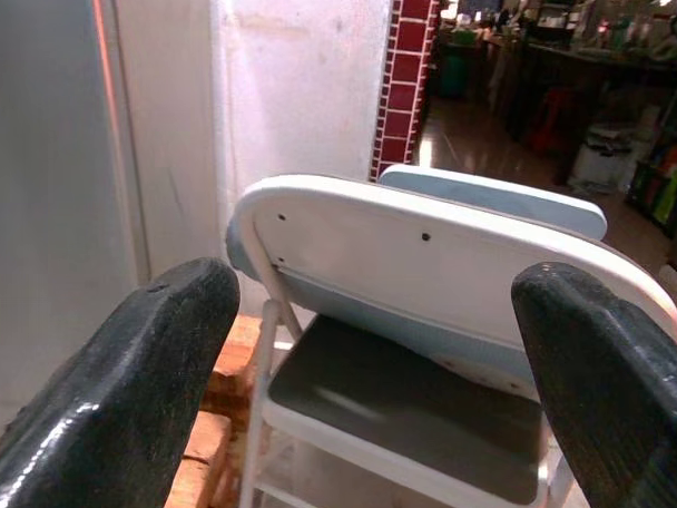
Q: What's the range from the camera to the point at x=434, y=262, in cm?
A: about 40.1 centimetres
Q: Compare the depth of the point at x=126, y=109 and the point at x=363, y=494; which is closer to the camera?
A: the point at x=126, y=109
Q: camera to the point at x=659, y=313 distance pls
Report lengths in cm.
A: about 32.8 centimetres
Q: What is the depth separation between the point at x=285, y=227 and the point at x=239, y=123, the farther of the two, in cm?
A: about 42.4 centimetres
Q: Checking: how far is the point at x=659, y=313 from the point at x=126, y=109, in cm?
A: about 53.1 centimetres
